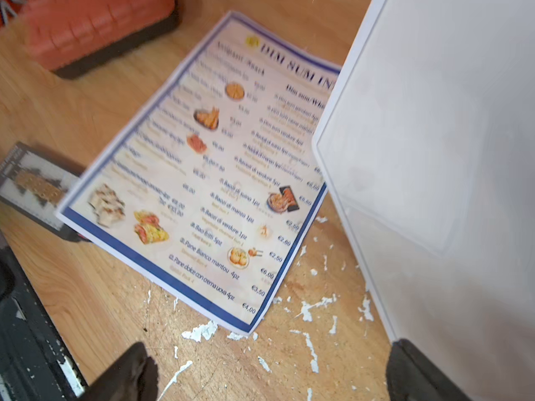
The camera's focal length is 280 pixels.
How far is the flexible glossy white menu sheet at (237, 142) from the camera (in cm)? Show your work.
Real size ≈ 31.0 cm
Edges: (149, 278), (299, 49)
Size in pixels = √((299 - 149)² + (278 - 49)²) = 274 px
Depth = focal length × real size / size in pixels = 280 × 31.0 / 274 = 31.7 cm
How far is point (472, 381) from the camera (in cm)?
23.6
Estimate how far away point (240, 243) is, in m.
0.298
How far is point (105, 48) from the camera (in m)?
0.388
